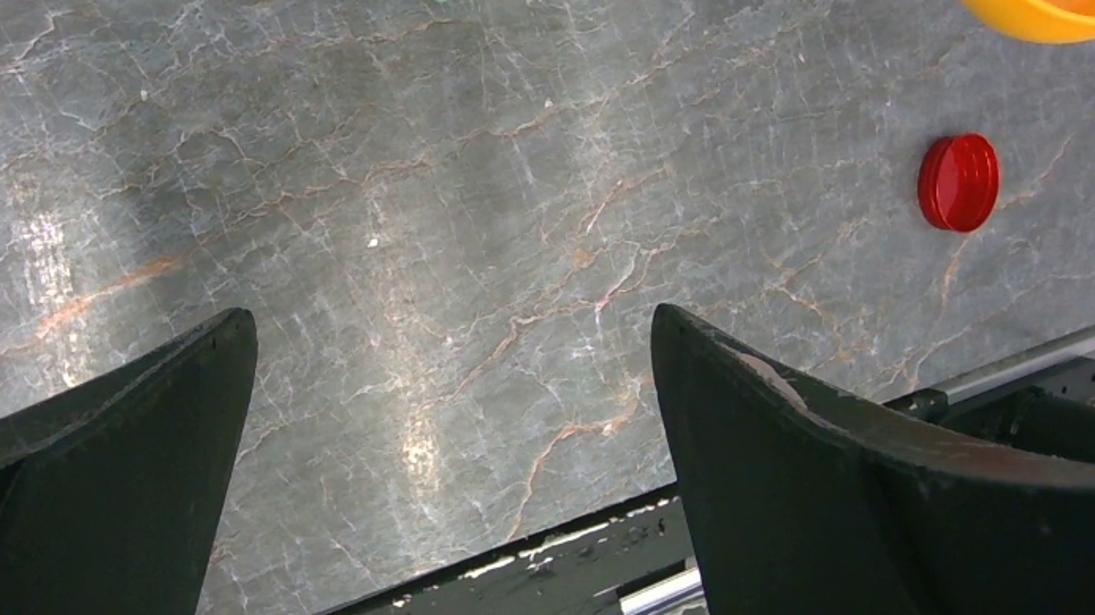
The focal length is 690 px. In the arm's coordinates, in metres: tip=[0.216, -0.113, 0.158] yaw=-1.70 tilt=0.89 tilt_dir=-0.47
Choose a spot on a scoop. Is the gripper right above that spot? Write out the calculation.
Scoop: at (1045, 5)
Spot straight below the gripper: (314, 262)
Offset right in the picture ≈ 0.179 m
Offset up in the picture ≈ 0.082 m
Picture right, in the arm's axes = (cos(yaw), sin(yaw)) = (cos(-1.70), sin(-1.70)) = (-0.129, -0.992)
Picture up, in the arm's axes = (-sin(yaw), cos(yaw)) = (0.992, -0.129)
Move = offset right × picture right + offset up × picture up = 0.179 × (-0.129, -0.992) + 0.082 × (0.992, -0.129) = (0.058, -0.188) m
New position = tip + move = (0.216, -0.113) + (0.058, -0.188) = (0.274, -0.301) m
Distance to move = √(0.058² + (-0.188)²) = 0.197 m
Lined up (within 0.02 m)? 0.197 ≥ 0.02, so no
